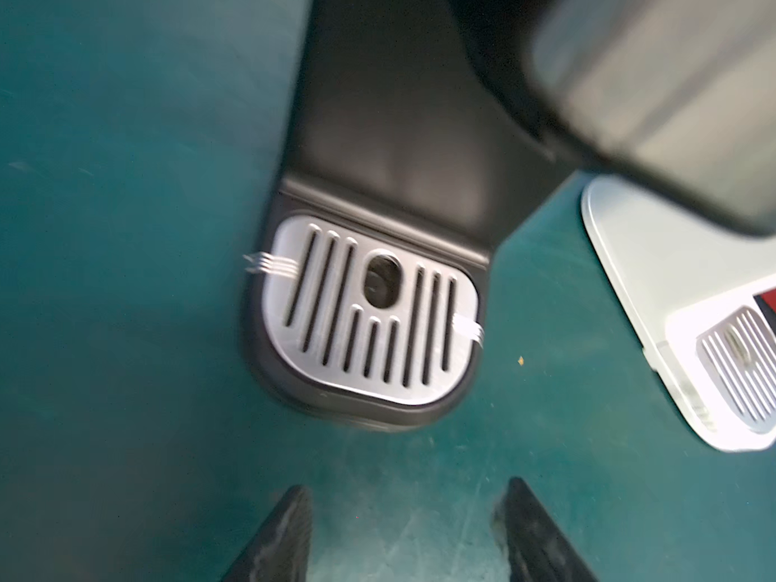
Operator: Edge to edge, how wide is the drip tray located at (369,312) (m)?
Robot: 0.067 meters.
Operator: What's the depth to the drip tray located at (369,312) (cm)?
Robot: 17.1 centimeters.
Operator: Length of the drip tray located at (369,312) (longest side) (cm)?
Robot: 10.0 centimeters.
